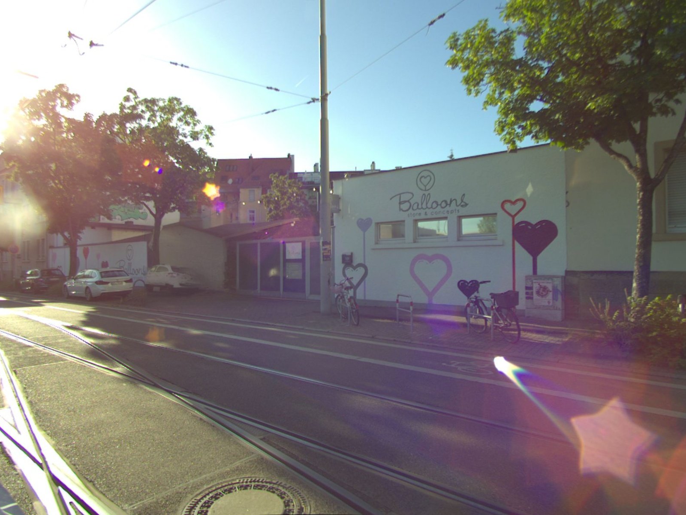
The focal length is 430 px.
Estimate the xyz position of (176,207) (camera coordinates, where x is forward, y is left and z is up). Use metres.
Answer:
(19.29, 7.71, 2.25)

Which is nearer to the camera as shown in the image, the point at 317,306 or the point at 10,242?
the point at 317,306

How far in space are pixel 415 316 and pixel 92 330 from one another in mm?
8142

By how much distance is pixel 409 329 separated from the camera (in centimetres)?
1028

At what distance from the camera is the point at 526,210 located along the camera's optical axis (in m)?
11.1

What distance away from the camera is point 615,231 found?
10004 mm

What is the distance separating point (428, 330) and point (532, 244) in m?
3.50

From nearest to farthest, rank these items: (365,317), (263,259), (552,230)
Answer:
(552,230)
(365,317)
(263,259)

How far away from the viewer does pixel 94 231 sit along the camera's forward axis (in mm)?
27795

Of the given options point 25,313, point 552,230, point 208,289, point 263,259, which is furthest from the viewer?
point 208,289

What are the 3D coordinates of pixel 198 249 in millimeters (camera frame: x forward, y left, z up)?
(19780, 6846, 353)

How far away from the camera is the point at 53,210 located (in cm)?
2255

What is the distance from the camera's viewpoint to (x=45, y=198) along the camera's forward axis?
21058mm

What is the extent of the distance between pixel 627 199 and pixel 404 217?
547cm

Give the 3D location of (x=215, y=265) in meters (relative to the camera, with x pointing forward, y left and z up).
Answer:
(18.96, 5.77, -0.33)

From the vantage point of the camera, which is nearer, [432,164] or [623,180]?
[623,180]

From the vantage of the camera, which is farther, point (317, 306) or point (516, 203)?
point (317, 306)

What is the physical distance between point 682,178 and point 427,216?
223 inches

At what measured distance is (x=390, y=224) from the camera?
13.7 m

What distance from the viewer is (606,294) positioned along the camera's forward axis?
10.1 m

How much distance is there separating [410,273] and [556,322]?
4136 mm

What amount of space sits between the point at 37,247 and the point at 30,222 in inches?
97.9

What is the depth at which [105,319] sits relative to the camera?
12239 millimetres
